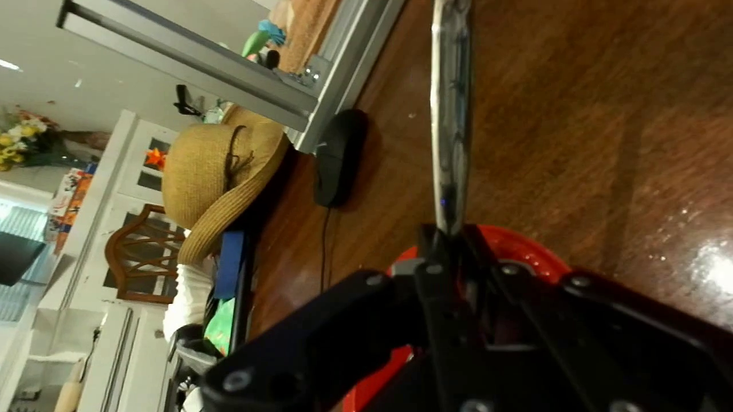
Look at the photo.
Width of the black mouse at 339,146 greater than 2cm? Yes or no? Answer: Yes.
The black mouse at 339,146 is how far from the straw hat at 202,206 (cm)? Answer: ~29cm.
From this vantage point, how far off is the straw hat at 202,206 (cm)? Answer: ~59cm.
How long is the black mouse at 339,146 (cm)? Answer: ~10cm.
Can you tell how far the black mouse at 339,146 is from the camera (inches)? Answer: ~16in.
